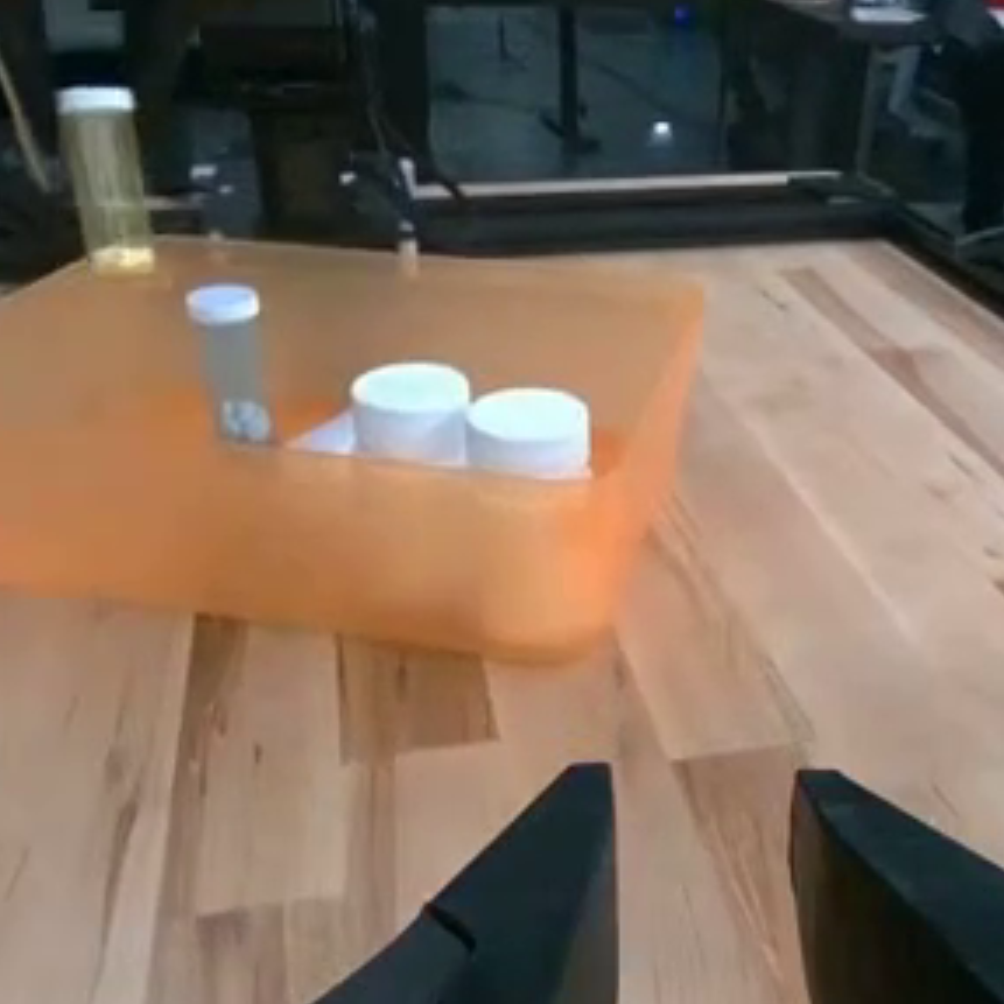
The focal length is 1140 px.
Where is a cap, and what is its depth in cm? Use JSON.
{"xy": [222, 302], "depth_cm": 43.6}
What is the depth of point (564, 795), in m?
0.101
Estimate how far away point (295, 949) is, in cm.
25.5
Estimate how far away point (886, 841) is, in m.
0.089
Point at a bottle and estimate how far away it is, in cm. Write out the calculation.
Pixel: (96, 106)
Edges: (93, 88), (120, 272)
Size in pixels = sqrt((120 - 93)**2 + (272 - 88)**2) = 186 px
True size ~ 7.0 cm
Distance from the camera = focal length * true size / size in pixels = 1140 * 7.0 / 186 = 42.9 cm
